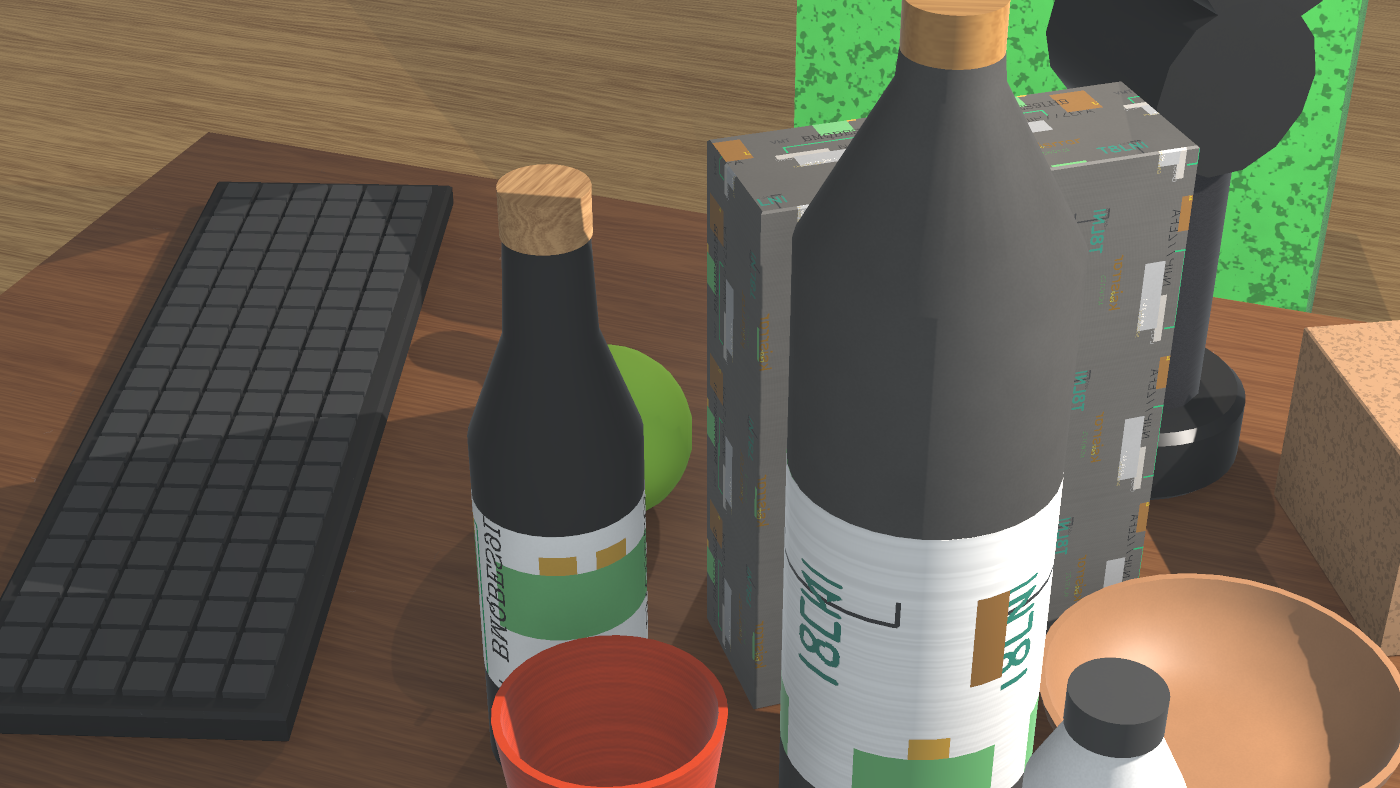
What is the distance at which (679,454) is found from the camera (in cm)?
86.8

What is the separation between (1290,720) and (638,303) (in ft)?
1.338

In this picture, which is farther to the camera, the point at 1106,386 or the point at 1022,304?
the point at 1106,386

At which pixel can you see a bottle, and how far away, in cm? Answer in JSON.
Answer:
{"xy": [554, 443], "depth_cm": 67.6}

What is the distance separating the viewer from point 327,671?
2.656 feet

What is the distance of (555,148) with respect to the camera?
309.0cm

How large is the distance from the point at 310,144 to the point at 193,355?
218.5 cm

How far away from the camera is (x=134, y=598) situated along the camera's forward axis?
825mm

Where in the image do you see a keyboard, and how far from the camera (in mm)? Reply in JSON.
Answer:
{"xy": [223, 472], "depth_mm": 894}

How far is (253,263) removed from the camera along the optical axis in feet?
3.446

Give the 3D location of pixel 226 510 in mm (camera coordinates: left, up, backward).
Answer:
(199, -49, -871)

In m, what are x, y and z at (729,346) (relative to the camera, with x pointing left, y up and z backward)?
(-0.011, 0.017, -0.736)

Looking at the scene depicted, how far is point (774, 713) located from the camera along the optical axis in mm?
788

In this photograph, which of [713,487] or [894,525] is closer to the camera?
[894,525]

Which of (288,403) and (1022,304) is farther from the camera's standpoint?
(288,403)

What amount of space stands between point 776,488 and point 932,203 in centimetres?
18.4

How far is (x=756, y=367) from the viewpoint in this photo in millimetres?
708

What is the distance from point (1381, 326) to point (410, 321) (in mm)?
451

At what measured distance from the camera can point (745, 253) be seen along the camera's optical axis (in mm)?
698
